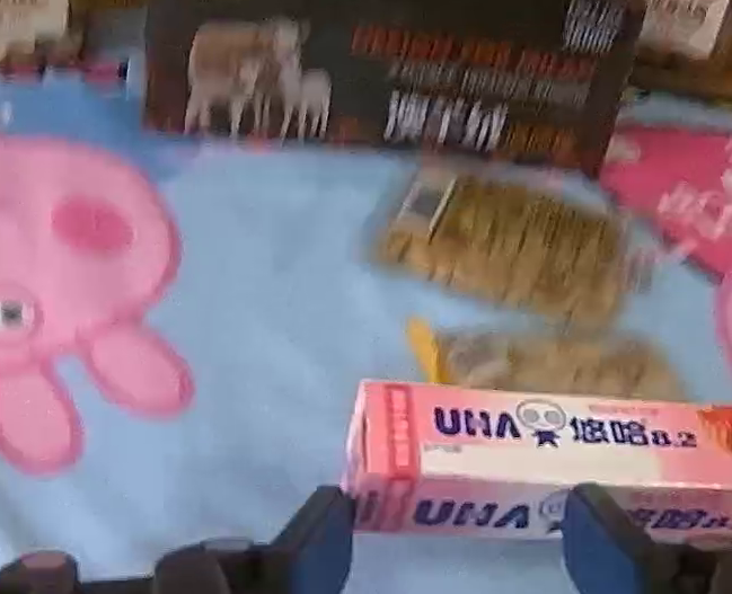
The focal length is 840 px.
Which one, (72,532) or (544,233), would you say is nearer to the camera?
(72,532)

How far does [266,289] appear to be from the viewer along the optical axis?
274 mm

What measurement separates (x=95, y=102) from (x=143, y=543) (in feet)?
0.751

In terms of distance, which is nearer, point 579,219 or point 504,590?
point 504,590

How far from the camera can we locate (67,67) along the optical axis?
38.4 cm

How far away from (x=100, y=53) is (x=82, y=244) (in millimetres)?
167

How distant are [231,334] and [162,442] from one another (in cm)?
4.7

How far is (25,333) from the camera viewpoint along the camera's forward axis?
242 mm

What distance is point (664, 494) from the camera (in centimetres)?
15.3

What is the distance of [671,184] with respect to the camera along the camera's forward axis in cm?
37.1

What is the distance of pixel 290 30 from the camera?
1.045ft

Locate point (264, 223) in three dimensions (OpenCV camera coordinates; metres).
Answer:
(-0.037, -0.026, 0.302)

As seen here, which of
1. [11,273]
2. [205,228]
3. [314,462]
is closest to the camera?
[314,462]

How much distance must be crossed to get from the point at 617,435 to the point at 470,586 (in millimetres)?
64

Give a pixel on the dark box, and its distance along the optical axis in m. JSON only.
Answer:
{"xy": [391, 43], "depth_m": 0.323}

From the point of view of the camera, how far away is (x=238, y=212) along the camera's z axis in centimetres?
30.4

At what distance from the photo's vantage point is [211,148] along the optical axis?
336 mm

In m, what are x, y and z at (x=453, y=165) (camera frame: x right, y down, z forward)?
(0.036, -0.055, 0.344)
